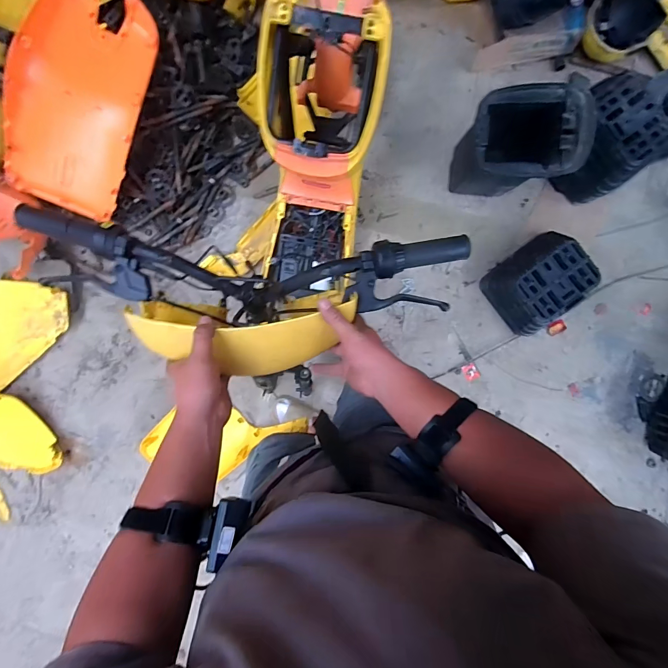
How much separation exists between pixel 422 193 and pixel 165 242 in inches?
37.08

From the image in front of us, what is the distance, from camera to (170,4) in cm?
116.5

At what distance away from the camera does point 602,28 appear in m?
1.213

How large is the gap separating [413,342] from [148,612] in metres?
1.159

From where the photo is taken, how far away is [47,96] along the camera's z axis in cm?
105.0

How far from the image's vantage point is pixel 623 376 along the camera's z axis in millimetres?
1393

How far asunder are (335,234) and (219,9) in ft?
2.963

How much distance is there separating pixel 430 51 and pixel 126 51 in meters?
0.971

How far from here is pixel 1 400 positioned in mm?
1270

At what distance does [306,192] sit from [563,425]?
4.122 ft

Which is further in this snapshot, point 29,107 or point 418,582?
point 29,107

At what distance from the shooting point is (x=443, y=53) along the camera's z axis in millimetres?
1252

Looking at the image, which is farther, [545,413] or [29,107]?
[545,413]

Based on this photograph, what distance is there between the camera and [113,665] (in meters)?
0.291

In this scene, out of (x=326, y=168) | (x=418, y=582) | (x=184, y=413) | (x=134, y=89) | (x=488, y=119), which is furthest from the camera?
(x=134, y=89)

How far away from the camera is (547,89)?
99.4cm

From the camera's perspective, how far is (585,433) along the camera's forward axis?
1383mm

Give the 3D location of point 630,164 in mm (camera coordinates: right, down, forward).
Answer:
(882, -505, 1092)

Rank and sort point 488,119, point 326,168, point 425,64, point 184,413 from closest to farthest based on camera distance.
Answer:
1. point 184,413
2. point 326,168
3. point 488,119
4. point 425,64

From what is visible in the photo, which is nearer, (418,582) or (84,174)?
(418,582)

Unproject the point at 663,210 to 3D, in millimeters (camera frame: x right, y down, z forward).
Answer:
(1184, -445, 1320)

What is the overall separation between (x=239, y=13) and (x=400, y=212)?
0.887 m

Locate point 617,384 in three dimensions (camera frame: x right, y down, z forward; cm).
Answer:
(107.4, 19.2, 139.4)
